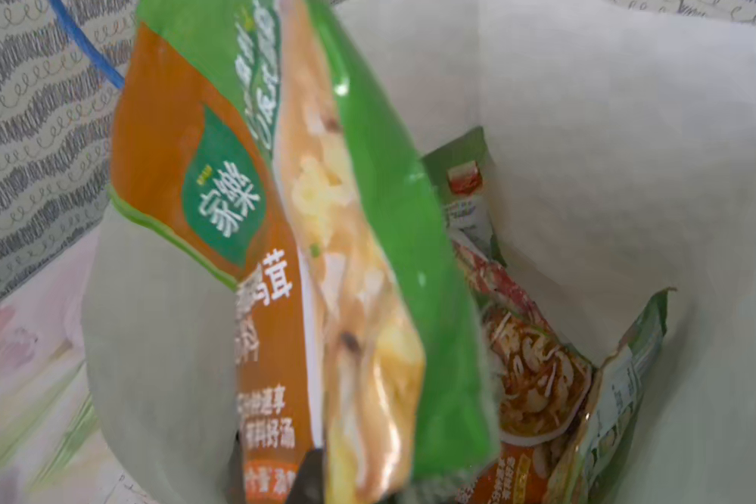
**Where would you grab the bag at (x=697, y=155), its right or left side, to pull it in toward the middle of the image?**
Left

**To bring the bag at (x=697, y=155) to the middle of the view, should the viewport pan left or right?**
Right

